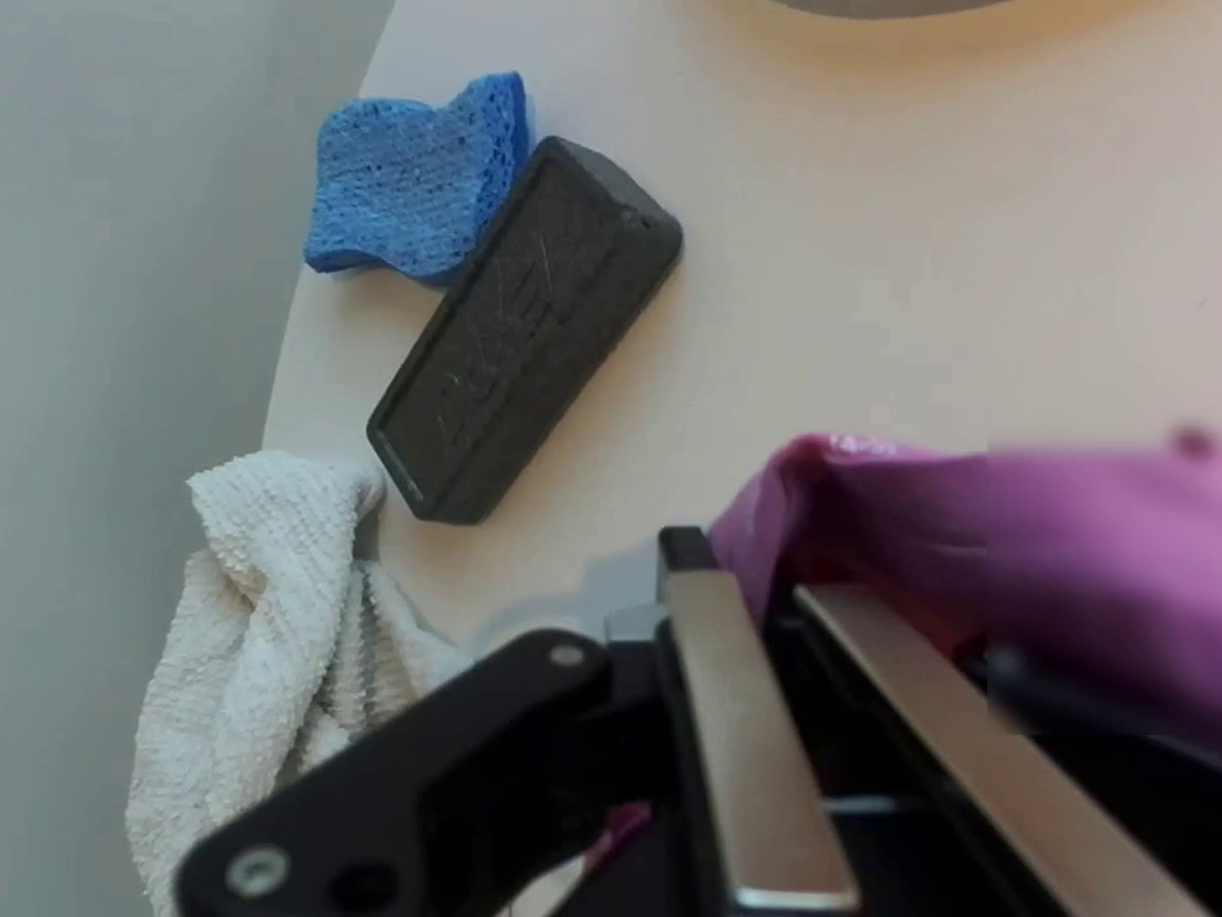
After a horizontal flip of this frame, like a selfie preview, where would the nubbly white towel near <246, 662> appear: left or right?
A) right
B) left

A

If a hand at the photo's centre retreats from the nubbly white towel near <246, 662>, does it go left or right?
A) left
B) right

B

